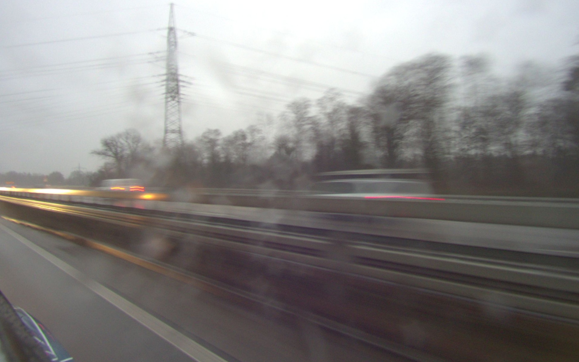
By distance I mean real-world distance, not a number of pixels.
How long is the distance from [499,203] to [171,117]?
3.05 m

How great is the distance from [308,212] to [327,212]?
522 millimetres

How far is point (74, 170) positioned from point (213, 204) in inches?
81.0

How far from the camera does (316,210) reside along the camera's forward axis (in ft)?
13.5

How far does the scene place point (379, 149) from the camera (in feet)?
122

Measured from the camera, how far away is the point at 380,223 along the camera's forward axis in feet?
11.2

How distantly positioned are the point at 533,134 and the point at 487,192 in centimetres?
3764

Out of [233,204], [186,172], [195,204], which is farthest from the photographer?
[186,172]

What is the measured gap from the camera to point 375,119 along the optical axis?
37.2m

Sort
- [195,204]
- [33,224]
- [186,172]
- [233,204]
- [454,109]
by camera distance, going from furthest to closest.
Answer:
[186,172] → [454,109] → [33,224] → [195,204] → [233,204]

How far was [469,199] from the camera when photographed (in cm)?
288

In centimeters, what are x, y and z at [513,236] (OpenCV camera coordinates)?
(210, 51, 293)

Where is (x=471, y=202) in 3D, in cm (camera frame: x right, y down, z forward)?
(166, 19, 285)

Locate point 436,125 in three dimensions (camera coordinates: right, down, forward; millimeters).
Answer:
(15434, -5716, 32658)

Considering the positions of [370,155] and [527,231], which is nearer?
[527,231]

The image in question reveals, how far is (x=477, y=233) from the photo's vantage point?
116 inches

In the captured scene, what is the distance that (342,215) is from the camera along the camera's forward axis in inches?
145

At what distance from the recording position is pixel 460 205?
295cm

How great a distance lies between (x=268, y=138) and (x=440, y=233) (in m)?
54.6

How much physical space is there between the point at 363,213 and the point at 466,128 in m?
51.8

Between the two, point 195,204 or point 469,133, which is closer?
point 195,204

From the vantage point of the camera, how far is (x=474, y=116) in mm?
42816

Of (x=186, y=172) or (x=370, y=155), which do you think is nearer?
(x=370, y=155)
